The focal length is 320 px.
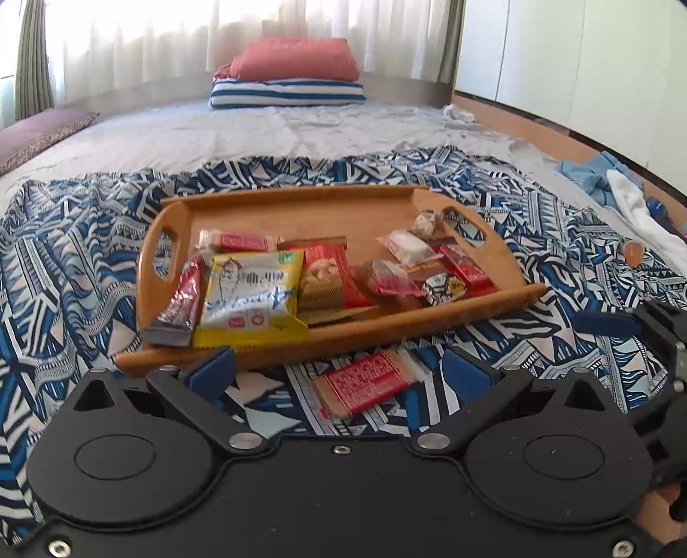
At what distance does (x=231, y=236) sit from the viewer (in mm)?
296

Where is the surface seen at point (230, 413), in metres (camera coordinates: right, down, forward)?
(-0.069, 0.087, 0.175)

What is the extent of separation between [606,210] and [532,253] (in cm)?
45.5

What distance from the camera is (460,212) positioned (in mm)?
377

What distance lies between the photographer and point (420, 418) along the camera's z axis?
185 millimetres

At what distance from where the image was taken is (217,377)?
0.11m

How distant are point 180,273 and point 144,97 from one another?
1492 mm

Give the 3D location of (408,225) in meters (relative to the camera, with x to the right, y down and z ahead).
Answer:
(0.082, -0.056, 0.387)

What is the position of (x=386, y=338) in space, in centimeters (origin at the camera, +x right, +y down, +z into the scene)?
(3.2, 4.9, 22.7)

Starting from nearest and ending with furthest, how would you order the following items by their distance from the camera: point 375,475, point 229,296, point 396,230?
point 375,475, point 229,296, point 396,230

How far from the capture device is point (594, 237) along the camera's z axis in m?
0.45

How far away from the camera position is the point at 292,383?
7.93 inches

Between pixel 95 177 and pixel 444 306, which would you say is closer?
pixel 444 306

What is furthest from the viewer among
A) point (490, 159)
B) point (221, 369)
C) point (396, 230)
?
point (490, 159)

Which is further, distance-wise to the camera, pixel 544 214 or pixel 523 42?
pixel 523 42

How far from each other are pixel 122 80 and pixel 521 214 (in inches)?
67.09

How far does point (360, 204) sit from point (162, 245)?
252 mm

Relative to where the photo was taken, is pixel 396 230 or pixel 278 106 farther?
pixel 278 106

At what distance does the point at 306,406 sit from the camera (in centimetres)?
18.7

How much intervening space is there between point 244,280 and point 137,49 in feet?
5.26

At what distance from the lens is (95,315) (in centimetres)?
21.5

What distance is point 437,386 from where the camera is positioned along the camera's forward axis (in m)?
0.20

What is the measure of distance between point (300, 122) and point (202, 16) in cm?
94.5
